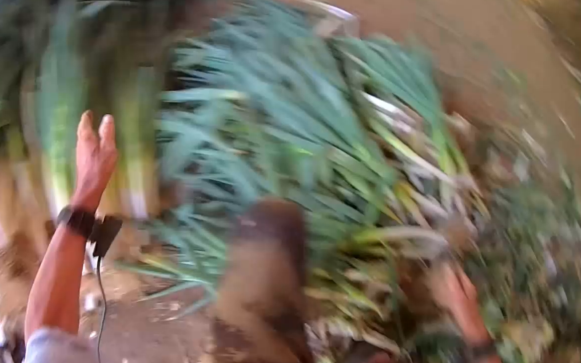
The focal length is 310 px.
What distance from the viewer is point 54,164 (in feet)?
1.84

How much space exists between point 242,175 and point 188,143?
0.592ft

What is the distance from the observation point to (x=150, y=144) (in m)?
0.81

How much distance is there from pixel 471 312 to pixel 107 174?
62.8 centimetres

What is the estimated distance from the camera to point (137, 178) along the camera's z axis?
2.558 ft

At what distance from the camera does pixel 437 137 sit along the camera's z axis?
2.881ft

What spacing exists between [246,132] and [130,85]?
37.0cm

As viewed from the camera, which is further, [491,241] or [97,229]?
[491,241]

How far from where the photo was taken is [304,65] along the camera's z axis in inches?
31.76

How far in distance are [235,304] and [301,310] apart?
0.11 metres

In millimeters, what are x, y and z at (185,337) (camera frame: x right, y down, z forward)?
(-293, 463, 771)

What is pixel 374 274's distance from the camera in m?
0.87

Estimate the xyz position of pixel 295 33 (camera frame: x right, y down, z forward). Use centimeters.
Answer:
(2.3, -49.1, 93.1)

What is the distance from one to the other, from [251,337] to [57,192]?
55.5 cm

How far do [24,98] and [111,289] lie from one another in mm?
557

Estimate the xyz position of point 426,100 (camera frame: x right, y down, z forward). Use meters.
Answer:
(0.430, -0.246, 0.867)

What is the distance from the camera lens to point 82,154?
1.282ft

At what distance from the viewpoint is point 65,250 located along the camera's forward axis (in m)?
0.32

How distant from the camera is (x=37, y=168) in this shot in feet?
1.81
